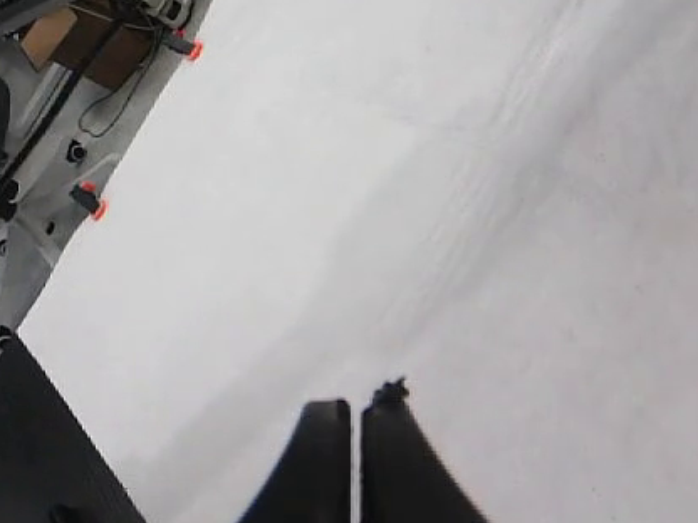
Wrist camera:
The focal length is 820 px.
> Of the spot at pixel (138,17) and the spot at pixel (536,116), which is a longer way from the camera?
The spot at pixel (138,17).
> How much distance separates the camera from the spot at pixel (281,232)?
563 mm.
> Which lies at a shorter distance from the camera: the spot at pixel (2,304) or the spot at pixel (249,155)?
The spot at pixel (249,155).
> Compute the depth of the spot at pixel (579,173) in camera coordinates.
415 mm.
